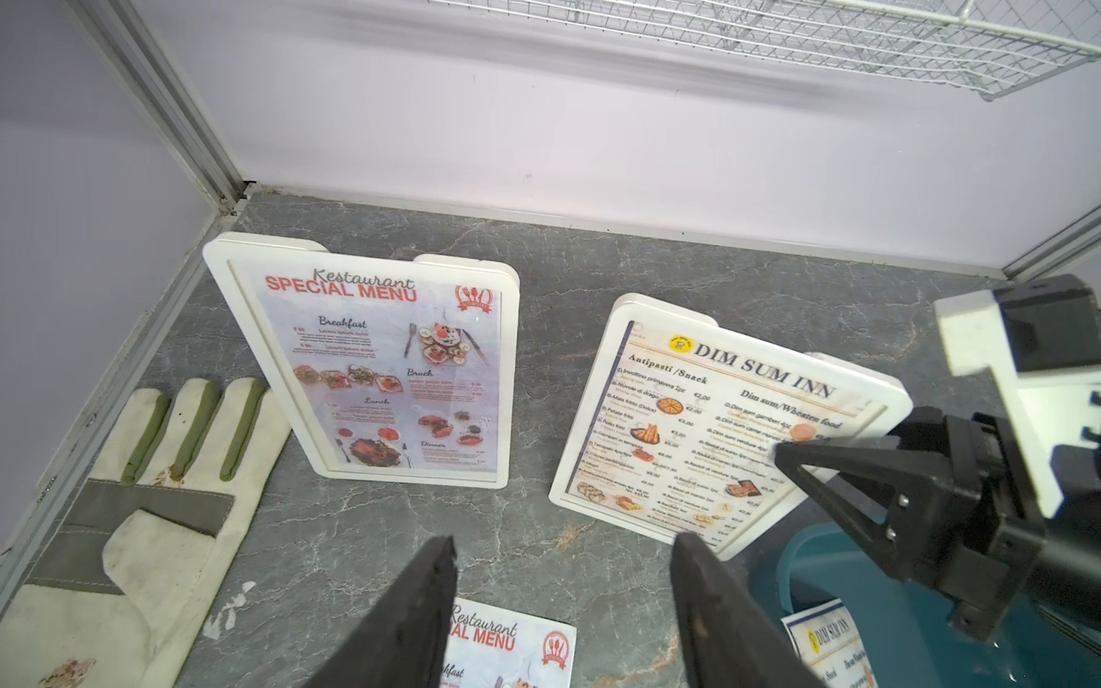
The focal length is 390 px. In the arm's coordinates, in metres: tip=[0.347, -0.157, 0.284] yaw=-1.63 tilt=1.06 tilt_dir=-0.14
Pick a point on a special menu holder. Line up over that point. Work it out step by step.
Special menu holder: at (384, 342)
Spot straight below the gripper: (508, 596)
Error right in the picture: about -0.092 m
Error up in the picture: about 0.123 m
Picture right, in the arm's axes = (cos(yaw), sin(yaw)) = (cos(-1.63), sin(-1.63)) = (-0.059, -0.998)
Picture up, in the arm's axes = (-sin(yaw), cos(yaw)) = (0.998, -0.059)
Move = error right * picture right + error up * picture up = -0.092 * (-0.059, -0.998) + 0.123 * (0.998, -0.059) = (0.128, 0.085) m
New position = tip + move = (0.347, -0.157) + (0.128, 0.085) = (0.475, -0.072) m
Distance to move = sqrt(0.128^2 + 0.085^2) = 0.154 m
Lined up before moving (within 0.02 m)? 0.154 >= 0.02, so no
